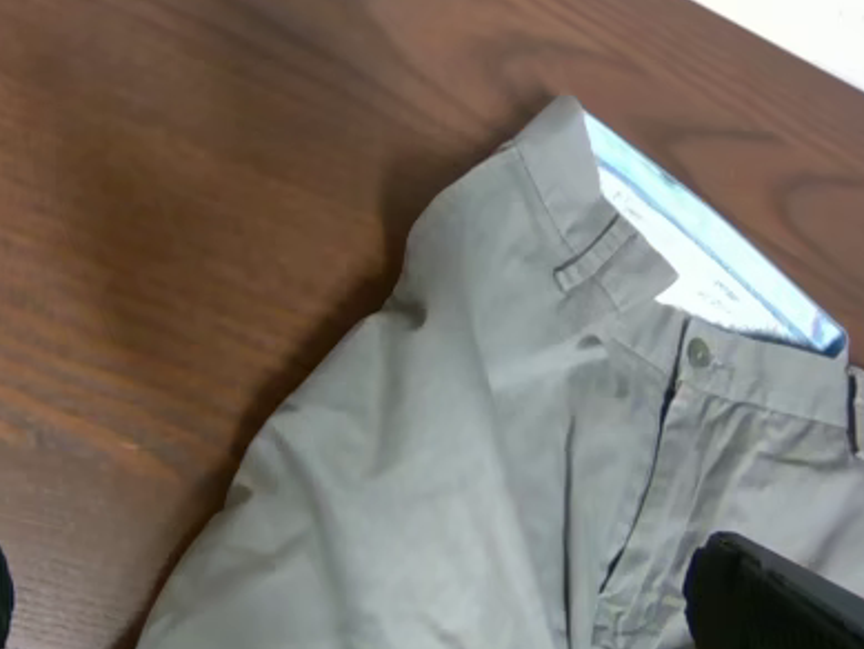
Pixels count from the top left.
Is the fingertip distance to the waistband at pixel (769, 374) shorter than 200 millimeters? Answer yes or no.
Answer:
No.
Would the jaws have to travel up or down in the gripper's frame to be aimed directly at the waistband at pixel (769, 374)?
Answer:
Down.
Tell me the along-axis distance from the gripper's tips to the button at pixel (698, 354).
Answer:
263 millimeters.
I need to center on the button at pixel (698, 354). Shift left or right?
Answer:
Right.
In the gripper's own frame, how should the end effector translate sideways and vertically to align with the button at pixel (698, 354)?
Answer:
Right by 183 millimeters, then down by 112 millimeters.
